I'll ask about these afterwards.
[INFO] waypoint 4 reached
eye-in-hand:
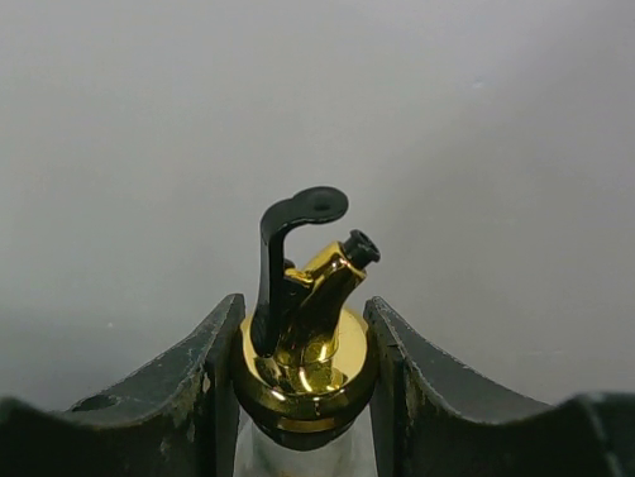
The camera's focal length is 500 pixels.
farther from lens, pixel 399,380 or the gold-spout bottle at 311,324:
gold-spout bottle at 311,324
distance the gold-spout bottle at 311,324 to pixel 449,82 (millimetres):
195
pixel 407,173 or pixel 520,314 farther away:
pixel 520,314
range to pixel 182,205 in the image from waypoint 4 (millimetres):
308
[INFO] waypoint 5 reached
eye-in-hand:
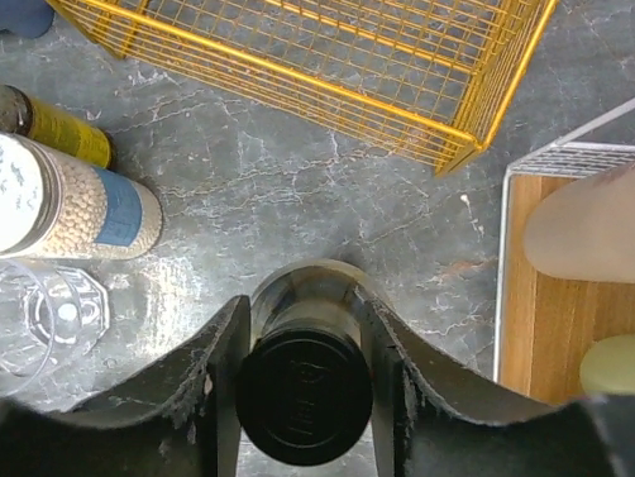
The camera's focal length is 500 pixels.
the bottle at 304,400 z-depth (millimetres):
109
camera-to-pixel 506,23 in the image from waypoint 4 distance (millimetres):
244
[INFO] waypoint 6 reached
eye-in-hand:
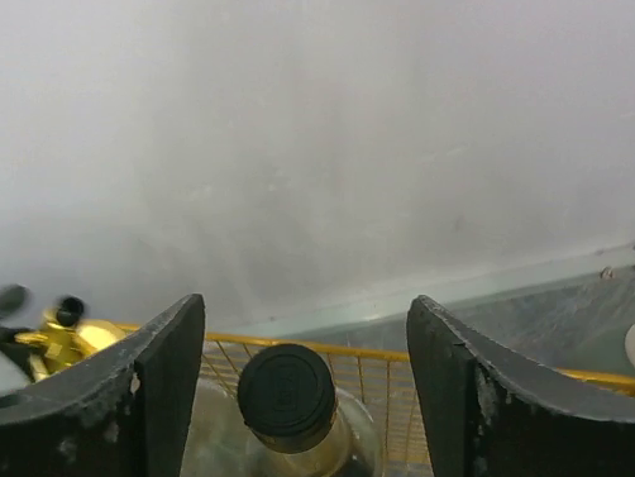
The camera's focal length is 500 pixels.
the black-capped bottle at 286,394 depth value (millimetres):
155
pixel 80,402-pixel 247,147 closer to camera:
pixel 80,402
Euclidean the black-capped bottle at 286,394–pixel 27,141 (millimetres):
250
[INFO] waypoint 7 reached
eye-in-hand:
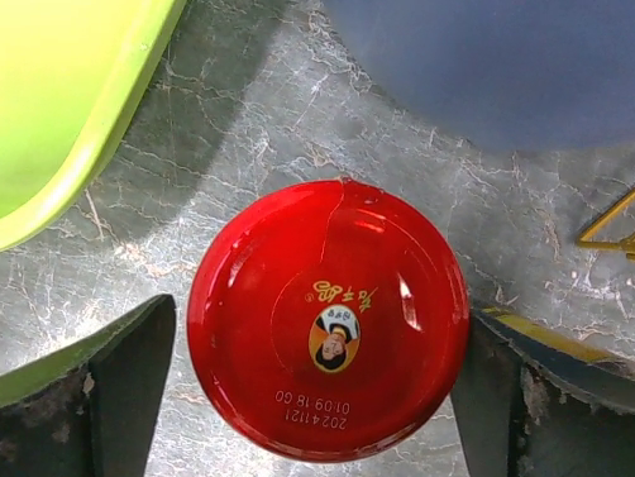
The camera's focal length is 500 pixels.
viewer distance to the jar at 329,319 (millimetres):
112
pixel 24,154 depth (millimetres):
231
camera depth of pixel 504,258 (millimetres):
257
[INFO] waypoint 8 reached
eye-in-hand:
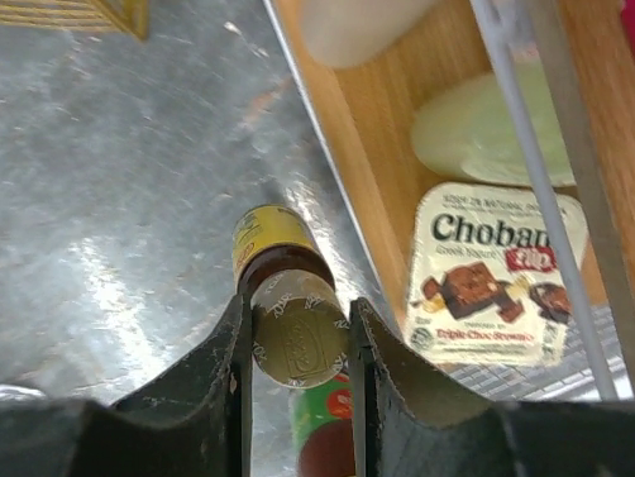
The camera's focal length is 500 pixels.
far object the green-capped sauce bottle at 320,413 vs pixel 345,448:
green-capped sauce bottle at 320,413
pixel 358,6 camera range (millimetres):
209
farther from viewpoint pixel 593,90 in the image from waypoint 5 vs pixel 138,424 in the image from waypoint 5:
pixel 593,90 in the image from waypoint 5
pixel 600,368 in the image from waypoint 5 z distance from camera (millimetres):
316
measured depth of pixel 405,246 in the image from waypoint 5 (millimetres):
358
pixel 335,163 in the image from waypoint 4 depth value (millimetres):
292
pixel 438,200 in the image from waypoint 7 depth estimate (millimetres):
253
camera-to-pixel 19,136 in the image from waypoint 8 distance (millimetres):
311
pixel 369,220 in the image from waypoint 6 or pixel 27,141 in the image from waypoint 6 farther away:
pixel 369,220 in the image from waypoint 6
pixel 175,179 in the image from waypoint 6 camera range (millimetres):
346
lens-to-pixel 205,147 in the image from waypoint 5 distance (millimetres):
368
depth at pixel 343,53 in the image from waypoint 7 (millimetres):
248
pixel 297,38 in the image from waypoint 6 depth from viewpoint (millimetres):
279
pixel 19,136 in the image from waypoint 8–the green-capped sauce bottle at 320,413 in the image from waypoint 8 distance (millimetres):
256
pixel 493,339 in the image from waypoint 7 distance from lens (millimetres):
108
